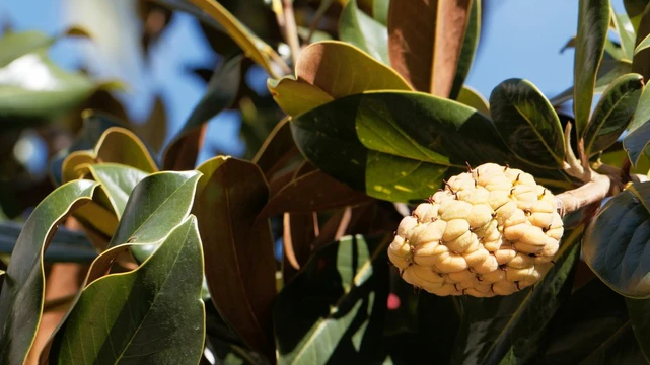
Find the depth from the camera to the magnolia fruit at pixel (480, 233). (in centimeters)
78.6
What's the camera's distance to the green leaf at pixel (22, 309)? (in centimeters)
82.2
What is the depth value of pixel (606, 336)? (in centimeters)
93.1
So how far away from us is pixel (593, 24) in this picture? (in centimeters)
86.1
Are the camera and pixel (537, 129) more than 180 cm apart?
no
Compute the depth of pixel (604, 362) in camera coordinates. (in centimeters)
93.0
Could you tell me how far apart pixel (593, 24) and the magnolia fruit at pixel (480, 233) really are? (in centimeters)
14.5
